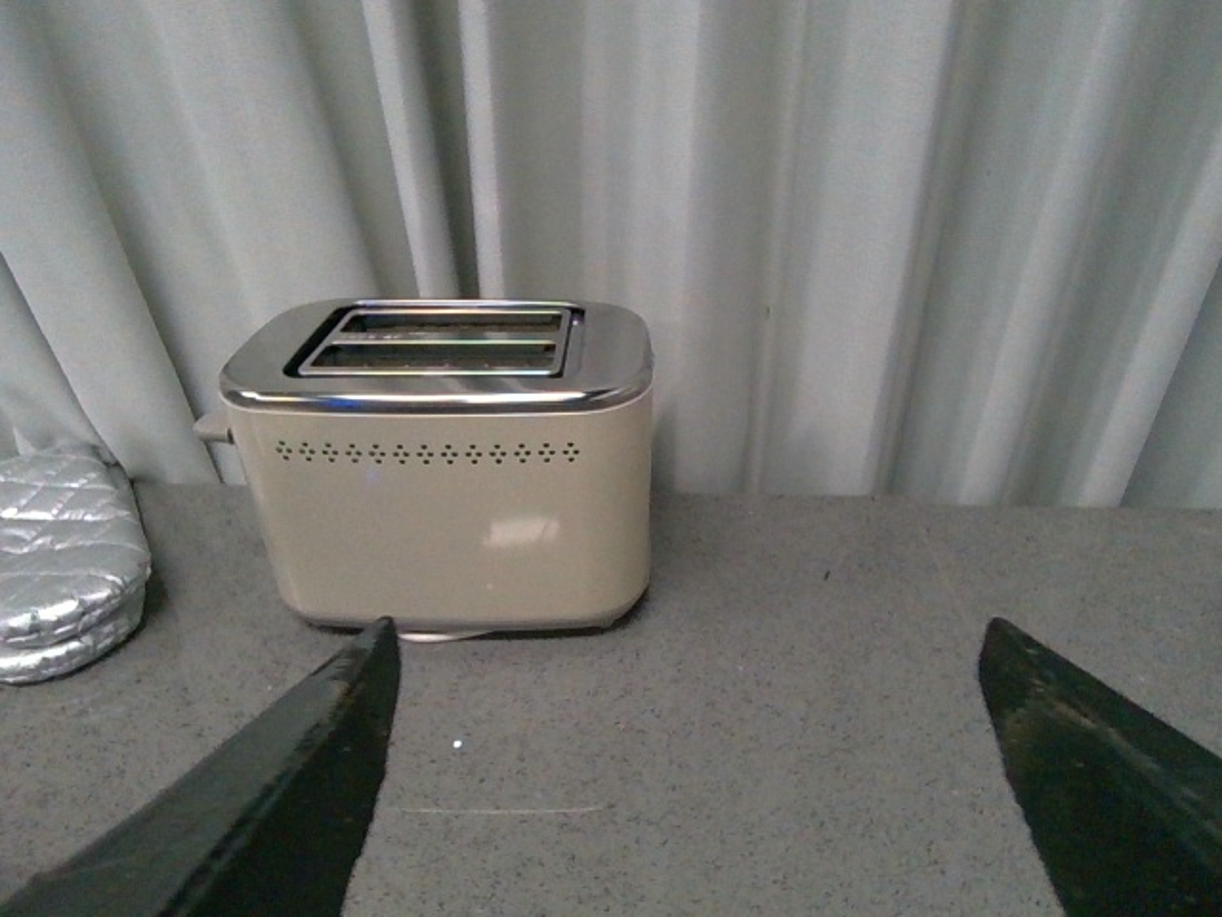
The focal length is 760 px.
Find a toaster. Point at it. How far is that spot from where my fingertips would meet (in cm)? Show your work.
Where the fingertips would meet: at (671, 638), depth ≈ 10.0 cm
Toaster: at (443, 453), depth ≈ 41.7 cm
Ahead = object depth - fingertip depth = 41.7 - 10.0 = 31.7 cm
Right of the fingertips ≈ -10.0 cm
Down from the fingertips ≈ -3.0 cm
Total distance = √(ahead² + right² + down²) = √(31.7² + (-10.0)² + (-3.0)²) = 33.4 cm
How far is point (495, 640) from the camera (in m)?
0.499
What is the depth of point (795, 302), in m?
0.611
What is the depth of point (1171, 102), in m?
0.505
